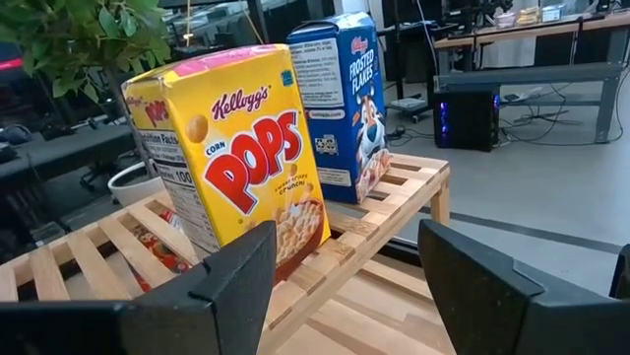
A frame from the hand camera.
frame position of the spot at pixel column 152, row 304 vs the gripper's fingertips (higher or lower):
lower
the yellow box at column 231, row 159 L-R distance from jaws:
5.2 centimetres to the left
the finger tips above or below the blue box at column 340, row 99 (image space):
below
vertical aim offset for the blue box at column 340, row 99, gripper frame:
3.0 centimetres up
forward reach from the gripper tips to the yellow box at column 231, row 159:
5.0 centimetres
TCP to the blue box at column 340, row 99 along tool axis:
11.7 centimetres
